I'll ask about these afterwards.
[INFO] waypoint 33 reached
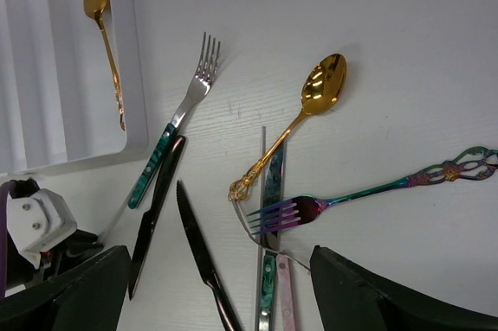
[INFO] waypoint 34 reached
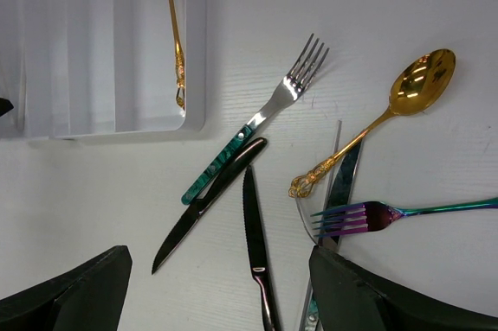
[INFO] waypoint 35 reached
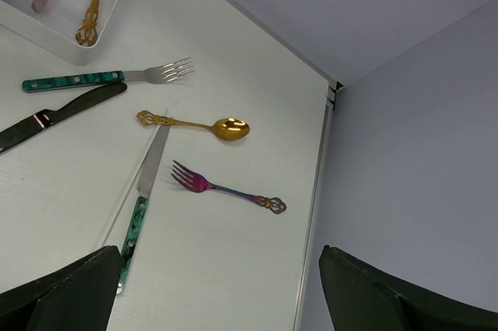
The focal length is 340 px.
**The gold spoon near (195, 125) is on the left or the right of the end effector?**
left

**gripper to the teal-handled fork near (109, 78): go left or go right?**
left

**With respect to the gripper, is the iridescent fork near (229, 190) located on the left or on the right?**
right

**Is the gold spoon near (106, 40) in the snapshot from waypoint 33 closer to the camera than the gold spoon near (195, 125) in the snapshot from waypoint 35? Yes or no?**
yes

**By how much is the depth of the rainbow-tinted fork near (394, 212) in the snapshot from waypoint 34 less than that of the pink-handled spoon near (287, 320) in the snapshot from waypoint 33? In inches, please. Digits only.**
2.0

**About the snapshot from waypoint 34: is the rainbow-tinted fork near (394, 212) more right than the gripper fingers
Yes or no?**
yes

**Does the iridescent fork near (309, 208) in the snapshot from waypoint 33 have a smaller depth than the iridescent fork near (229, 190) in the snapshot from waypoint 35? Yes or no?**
yes

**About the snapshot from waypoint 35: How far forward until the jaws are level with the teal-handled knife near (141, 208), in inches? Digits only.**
7.0

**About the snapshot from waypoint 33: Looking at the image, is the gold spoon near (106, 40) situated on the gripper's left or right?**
left

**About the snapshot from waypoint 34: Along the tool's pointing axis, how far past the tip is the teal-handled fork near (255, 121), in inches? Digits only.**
8.0

